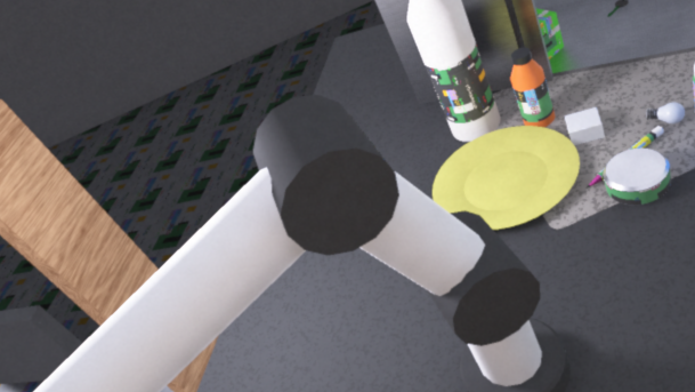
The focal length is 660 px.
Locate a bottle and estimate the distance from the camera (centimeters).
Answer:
(450,55), 102.5 centimeters

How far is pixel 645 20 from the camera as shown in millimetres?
1162

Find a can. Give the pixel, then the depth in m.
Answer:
(637,176), 0.869 m

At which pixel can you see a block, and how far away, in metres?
(584, 126), 0.994 metres

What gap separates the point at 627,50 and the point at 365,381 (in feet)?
2.369

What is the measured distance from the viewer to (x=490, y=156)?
42.31 inches

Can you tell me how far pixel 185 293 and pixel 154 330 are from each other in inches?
1.51

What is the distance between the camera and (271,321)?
3.335 ft

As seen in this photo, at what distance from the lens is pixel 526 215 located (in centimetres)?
93.3

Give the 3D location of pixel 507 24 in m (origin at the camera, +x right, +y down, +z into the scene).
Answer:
(0.270, -0.288, 1.104)

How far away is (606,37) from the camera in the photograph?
1.173 m

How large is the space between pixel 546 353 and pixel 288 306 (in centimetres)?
43.0

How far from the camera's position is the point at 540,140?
104.1cm

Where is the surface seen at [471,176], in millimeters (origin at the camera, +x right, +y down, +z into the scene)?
(202, -31, 1058)

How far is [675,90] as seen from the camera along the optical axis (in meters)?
1.010

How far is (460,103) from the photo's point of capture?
3.547 ft

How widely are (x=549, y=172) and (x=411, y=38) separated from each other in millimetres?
364
